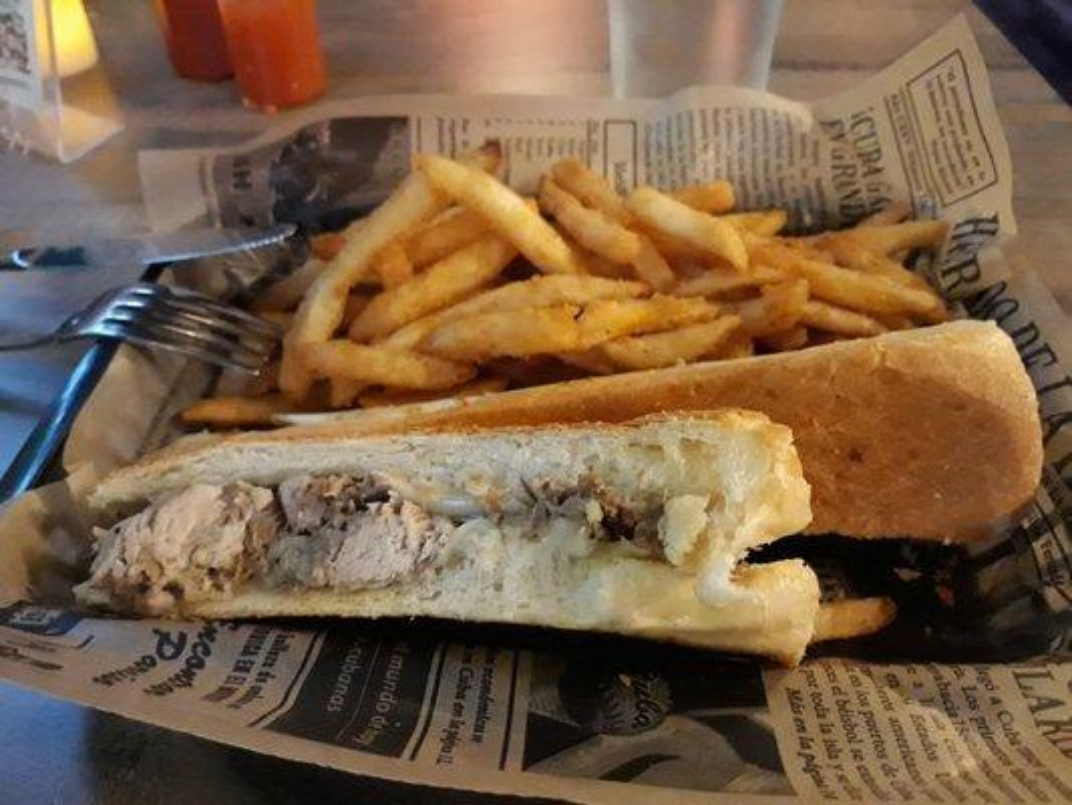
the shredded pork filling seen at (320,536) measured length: 12.3 cm
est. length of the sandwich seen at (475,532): 16.9 cm
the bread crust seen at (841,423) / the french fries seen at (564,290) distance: 7.5 cm
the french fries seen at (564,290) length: 20.1 cm
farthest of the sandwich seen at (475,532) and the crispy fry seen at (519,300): the crispy fry
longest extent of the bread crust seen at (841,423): 17.7 cm
